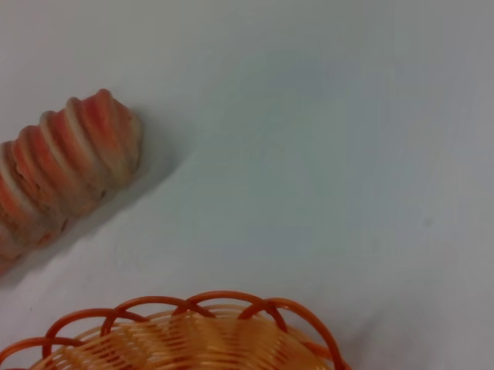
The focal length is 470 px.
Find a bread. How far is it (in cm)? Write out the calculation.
Position in the image: (55, 166)
Endpoints: (21, 130), (83, 216)
Size in the image = √((83 - 21)² + (216 - 130)²) = 106 px
Real size ≈ 6.0 cm
Depth = focal length × real size / size in the image = 470 × 6.0 / 106 = 26.6 cm
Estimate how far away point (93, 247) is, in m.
0.272
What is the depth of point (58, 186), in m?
0.258
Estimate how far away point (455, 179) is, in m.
0.230
